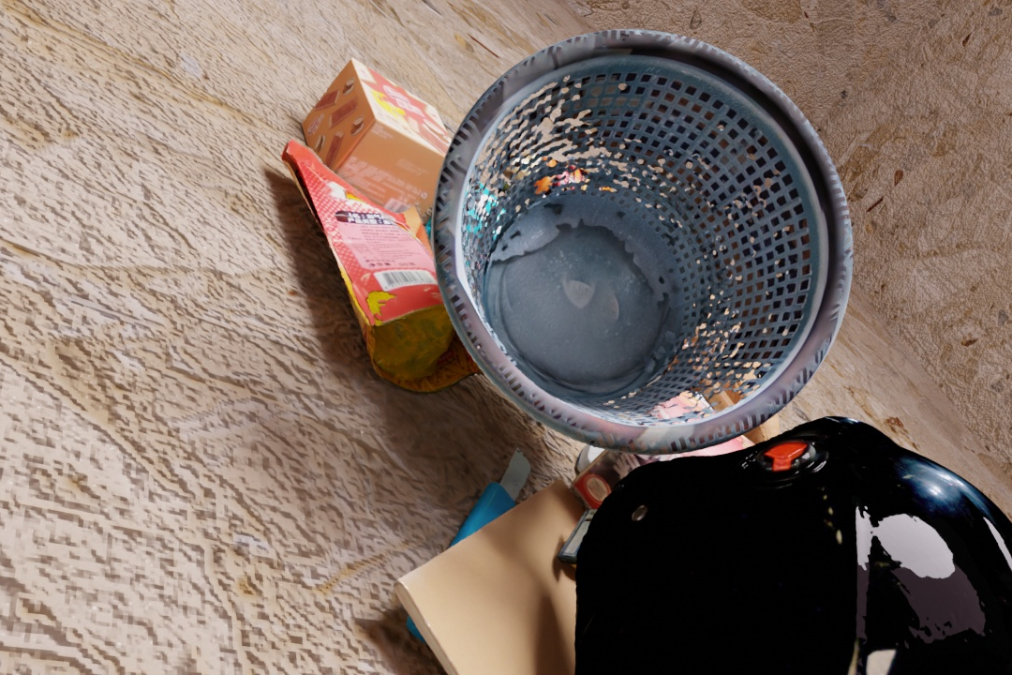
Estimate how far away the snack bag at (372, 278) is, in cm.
62.4
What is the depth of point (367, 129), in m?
0.695
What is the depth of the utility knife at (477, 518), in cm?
52.1
